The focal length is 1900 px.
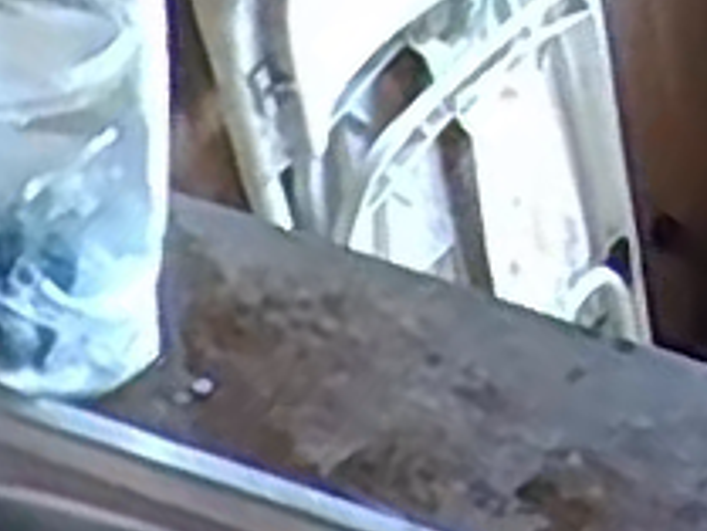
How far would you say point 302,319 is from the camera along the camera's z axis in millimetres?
872

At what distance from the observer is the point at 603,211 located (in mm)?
1478

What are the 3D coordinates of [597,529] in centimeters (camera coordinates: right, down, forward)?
(9.7, 10.5, 75.3)

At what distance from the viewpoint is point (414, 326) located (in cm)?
87.3

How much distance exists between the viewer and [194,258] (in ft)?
3.024

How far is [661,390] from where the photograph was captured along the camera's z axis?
2.739 feet

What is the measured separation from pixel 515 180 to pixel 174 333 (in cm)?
48.4

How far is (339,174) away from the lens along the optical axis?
1.251 meters

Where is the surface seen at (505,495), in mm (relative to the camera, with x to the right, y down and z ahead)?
(62, 94, 778)

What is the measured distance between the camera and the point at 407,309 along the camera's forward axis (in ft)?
2.909

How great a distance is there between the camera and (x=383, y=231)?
1.210 meters

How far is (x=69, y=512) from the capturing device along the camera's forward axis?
77.7 cm

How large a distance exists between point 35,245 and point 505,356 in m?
0.207

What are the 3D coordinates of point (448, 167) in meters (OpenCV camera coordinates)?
(0.061, -0.063, 1.241)
